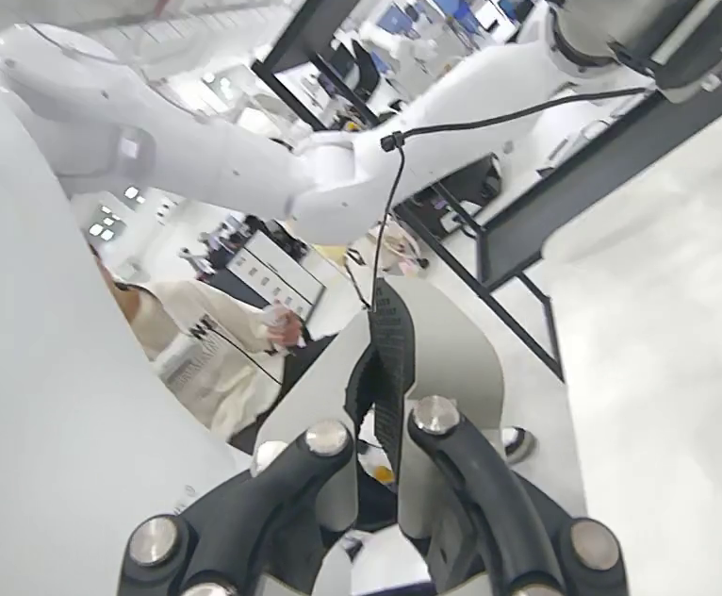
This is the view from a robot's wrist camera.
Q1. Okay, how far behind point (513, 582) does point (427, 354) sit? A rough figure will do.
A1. by 0.03 m

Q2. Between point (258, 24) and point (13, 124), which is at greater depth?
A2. Farther: point (258, 24)

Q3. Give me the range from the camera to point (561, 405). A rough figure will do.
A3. Estimated at 1.25 m.

